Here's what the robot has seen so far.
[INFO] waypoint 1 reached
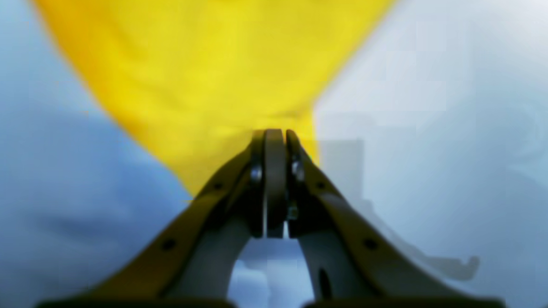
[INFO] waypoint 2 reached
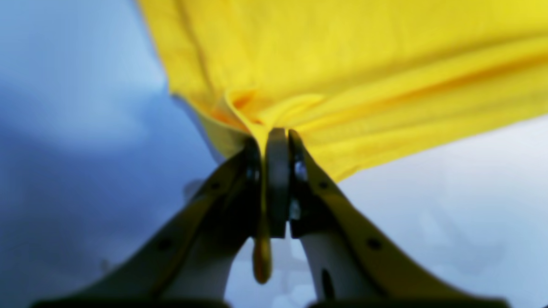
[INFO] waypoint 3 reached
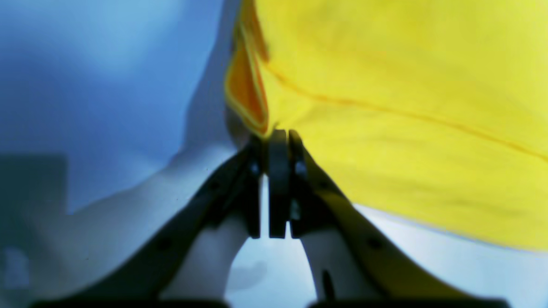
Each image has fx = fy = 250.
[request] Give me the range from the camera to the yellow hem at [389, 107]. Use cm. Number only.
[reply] 14.9
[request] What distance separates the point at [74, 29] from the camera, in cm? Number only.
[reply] 11.1
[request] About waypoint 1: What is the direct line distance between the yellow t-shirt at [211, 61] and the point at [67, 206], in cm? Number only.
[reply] 18.3
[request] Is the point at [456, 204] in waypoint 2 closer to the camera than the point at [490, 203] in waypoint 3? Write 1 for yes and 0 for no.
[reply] 1
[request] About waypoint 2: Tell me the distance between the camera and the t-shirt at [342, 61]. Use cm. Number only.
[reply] 14.4
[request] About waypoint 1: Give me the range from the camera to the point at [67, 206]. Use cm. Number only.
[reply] 20.7
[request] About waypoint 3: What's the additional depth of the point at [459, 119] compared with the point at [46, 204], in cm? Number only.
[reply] 5.3
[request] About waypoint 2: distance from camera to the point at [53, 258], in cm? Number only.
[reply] 19.1
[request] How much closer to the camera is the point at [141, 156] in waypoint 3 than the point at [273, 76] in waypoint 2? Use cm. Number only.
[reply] 2.5
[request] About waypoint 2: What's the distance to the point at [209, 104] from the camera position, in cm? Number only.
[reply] 14.8
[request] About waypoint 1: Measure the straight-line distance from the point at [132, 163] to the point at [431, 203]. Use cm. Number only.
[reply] 18.1
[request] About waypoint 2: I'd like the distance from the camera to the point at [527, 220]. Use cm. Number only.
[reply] 14.6
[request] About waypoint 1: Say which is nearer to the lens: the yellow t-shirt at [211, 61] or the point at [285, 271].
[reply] yellow t-shirt at [211, 61]
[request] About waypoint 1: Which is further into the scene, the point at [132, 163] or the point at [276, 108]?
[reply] point at [132, 163]
